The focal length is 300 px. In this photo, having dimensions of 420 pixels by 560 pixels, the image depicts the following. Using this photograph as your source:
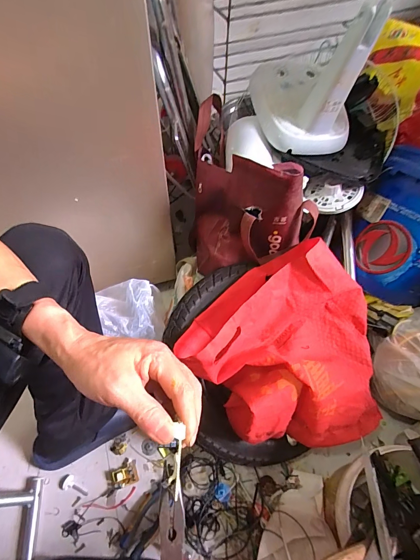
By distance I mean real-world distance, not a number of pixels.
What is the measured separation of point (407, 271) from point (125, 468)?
0.71m

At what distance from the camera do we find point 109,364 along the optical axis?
24.4 cm

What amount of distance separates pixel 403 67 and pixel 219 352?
0.93m

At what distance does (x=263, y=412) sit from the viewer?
440 mm

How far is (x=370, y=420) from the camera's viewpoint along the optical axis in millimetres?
532

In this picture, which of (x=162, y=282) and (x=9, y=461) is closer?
(x=9, y=461)

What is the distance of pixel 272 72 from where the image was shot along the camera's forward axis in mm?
671

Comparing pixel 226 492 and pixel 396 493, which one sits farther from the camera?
pixel 226 492

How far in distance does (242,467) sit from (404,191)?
0.64 m

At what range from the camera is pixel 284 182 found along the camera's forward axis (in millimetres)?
501

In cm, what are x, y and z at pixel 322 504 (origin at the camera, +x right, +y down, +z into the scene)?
(20.4, 41.2, 53.3)

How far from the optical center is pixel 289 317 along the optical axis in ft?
1.78

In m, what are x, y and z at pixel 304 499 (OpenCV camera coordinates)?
(0.179, 0.422, 0.556)

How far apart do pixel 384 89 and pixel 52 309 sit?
3.381 ft

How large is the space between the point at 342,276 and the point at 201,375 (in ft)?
0.95

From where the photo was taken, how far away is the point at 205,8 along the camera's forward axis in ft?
2.96

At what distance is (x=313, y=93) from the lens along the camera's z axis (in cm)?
61.1

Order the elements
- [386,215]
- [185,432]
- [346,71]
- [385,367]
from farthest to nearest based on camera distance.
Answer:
[386,215] → [385,367] → [346,71] → [185,432]

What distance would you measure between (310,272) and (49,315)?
0.40m

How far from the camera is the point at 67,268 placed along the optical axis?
375mm

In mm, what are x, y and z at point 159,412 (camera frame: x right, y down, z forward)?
(-43, 112, 240)

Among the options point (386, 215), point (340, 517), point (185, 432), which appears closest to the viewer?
point (185, 432)

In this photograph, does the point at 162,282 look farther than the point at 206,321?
Yes
